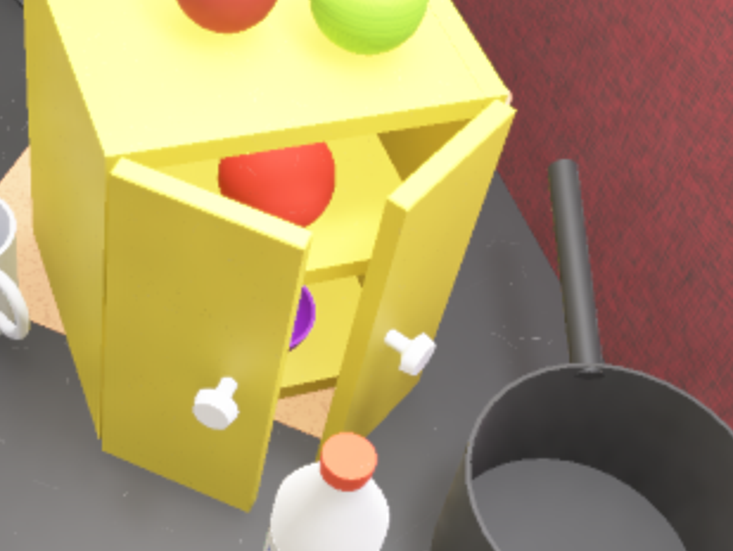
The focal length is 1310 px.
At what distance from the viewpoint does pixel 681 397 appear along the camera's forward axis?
896 millimetres

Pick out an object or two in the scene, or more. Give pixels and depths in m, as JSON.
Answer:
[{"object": "pot", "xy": [596, 514], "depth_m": 0.952}]

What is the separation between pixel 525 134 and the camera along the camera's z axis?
5.527ft

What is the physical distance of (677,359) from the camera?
144.4 cm

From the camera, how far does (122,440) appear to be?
893 millimetres

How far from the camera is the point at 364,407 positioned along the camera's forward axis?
902mm

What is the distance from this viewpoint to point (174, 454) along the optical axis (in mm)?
882

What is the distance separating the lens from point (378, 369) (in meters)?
0.875

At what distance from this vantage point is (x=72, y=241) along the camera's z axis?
0.868m
